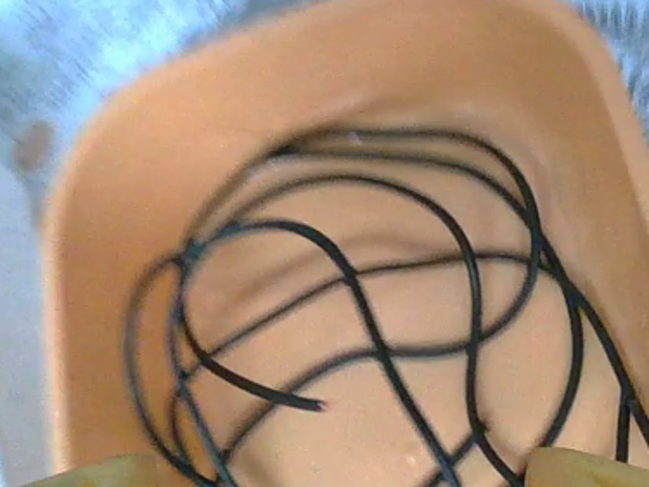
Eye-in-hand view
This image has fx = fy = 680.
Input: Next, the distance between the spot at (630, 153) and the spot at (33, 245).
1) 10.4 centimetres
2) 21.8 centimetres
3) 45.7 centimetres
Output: 2) 21.8 centimetres
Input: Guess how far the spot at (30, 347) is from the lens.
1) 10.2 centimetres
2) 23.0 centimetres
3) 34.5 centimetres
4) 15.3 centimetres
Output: 2) 23.0 centimetres
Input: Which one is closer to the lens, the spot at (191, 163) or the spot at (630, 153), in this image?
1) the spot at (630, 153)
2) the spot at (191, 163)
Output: 1) the spot at (630, 153)
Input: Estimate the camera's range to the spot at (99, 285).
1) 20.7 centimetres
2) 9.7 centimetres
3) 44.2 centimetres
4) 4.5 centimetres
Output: 1) 20.7 centimetres
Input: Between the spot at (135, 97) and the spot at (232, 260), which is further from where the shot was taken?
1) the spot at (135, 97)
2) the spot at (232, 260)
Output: 2) the spot at (232, 260)
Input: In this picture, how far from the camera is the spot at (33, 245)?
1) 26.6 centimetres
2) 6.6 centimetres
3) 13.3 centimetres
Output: 1) 26.6 centimetres
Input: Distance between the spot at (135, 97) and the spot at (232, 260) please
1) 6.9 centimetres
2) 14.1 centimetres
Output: 1) 6.9 centimetres
